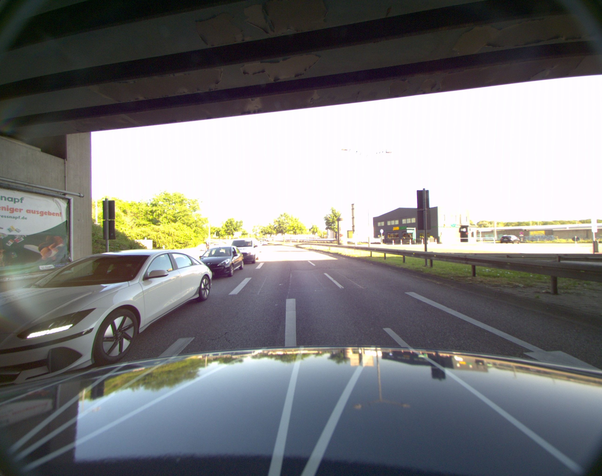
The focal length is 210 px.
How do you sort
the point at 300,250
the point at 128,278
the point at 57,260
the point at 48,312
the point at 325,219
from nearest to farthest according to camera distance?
the point at 48,312, the point at 128,278, the point at 57,260, the point at 300,250, the point at 325,219

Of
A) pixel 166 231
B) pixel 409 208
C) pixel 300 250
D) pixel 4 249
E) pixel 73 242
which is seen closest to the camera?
pixel 4 249

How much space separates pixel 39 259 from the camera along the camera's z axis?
6716 millimetres

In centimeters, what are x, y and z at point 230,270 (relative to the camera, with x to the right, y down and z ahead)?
(-323, 136, 946)

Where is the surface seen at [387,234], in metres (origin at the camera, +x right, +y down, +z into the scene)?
(21.42, -1.47, 52.90)

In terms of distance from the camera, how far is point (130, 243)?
53.0 feet

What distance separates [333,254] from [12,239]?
1889 centimetres

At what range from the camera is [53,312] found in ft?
8.64

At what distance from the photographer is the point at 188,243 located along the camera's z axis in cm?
4524

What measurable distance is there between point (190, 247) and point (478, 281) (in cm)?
4903

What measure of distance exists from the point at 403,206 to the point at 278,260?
40993 millimetres

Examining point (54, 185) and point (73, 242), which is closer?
point (54, 185)

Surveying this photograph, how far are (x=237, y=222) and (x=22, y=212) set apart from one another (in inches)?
2024

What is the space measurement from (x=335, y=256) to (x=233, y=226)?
1598 inches

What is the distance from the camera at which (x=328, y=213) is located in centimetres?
5722

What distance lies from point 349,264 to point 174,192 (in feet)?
198

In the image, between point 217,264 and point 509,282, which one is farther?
point 217,264

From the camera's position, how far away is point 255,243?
55.0 feet

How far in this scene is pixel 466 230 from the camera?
43628 mm

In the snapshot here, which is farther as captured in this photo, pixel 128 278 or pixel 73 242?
pixel 73 242

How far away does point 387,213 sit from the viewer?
174ft

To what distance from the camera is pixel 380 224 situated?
55.4 metres

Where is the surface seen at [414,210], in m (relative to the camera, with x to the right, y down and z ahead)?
(24.40, -6.55, 45.91)
